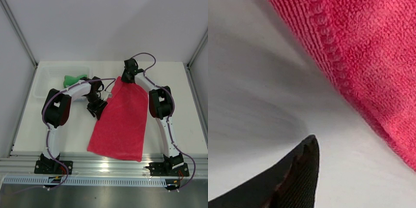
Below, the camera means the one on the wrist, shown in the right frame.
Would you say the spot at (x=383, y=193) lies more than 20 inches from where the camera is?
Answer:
no
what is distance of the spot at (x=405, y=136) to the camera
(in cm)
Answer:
Looks like 17.6 centimetres.
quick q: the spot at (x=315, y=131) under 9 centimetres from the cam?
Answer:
no
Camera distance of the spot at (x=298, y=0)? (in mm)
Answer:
The camera is 112 millimetres from the spot at (x=298, y=0).
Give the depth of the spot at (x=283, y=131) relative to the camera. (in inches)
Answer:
Depth: 6.2 inches.
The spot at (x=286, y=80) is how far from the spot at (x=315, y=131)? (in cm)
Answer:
Straight line: 3.1 centimetres.
